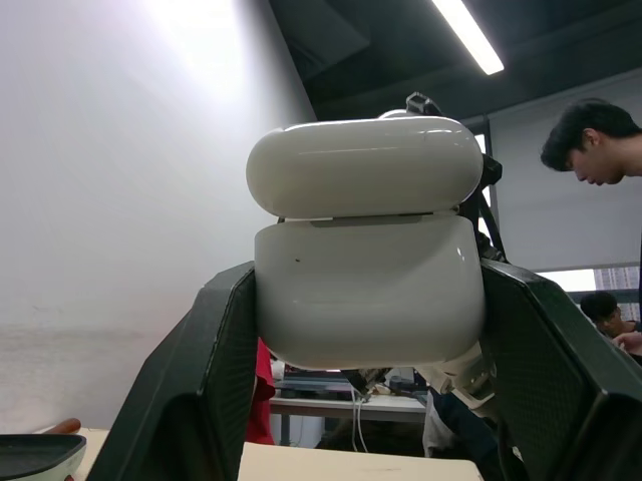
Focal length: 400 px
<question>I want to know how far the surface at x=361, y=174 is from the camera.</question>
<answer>0.085 m.</answer>
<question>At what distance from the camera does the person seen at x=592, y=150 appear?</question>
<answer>0.937 m.</answer>
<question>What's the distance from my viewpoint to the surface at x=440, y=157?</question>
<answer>0.084 m.</answer>
